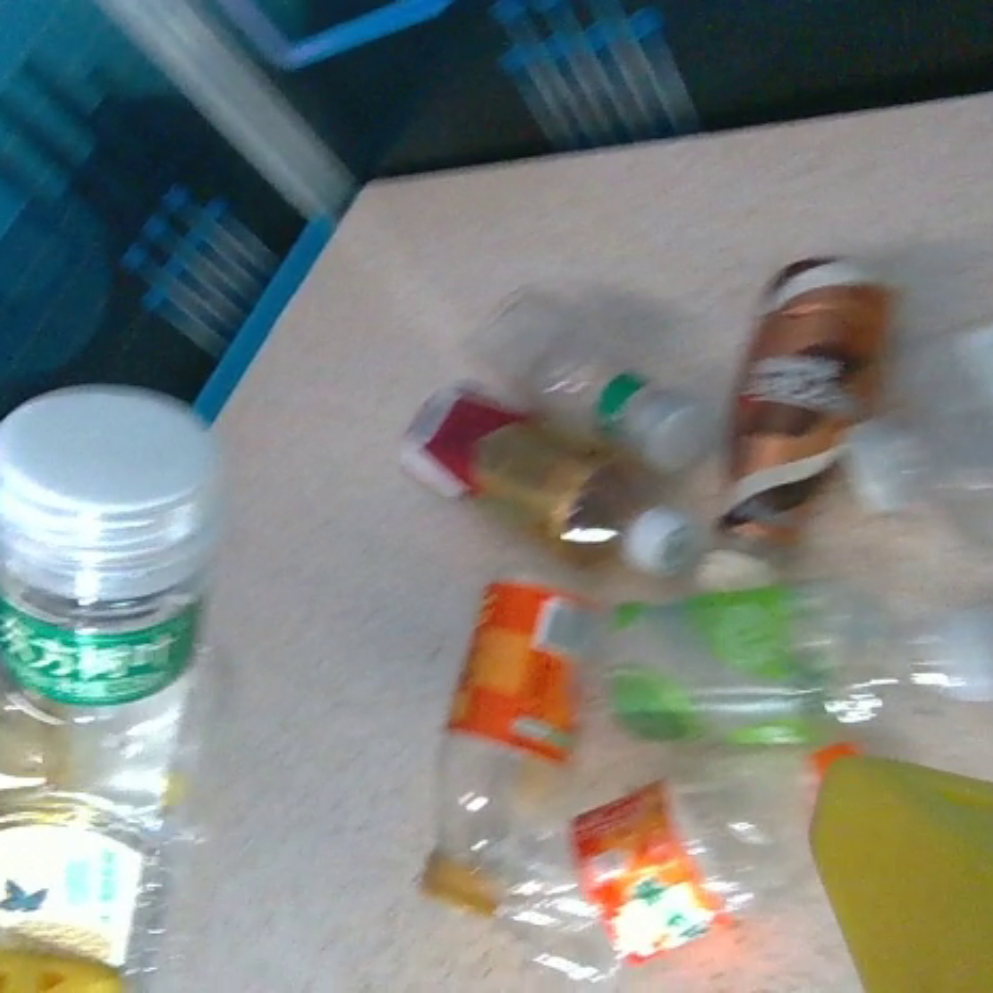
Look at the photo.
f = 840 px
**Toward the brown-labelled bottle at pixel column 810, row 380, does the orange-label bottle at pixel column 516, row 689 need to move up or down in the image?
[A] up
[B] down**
[A] up

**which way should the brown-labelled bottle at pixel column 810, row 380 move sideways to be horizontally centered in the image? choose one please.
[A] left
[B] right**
[A] left

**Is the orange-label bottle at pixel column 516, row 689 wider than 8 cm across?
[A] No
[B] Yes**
[A] No

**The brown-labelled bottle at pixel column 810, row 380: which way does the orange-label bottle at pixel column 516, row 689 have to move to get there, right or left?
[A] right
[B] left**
[A] right

